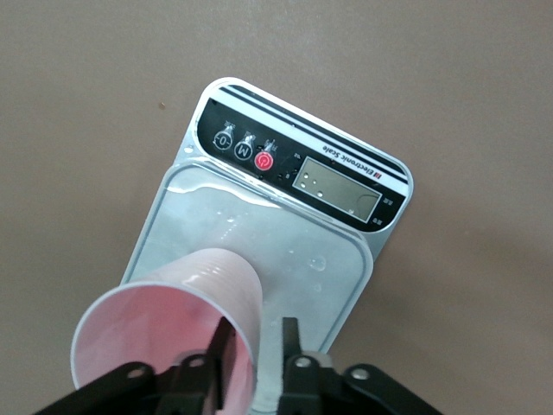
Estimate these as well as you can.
Euclidean distance, fingertips → the pink cup located at (174, 320)?
1: 43 millimetres
2: 70 millimetres
2
Compute the lateral displacement of the silver scale located at (285, 252) from the center of the fingertips. (Unit: millimeters) No need to be exact.
Right 14 millimetres
What distance along the pointing axis separates the jaws from the silver scale located at (285, 252)?
1: 27 millimetres
2: 89 millimetres
3: 49 millimetres
4: 161 millimetres
3
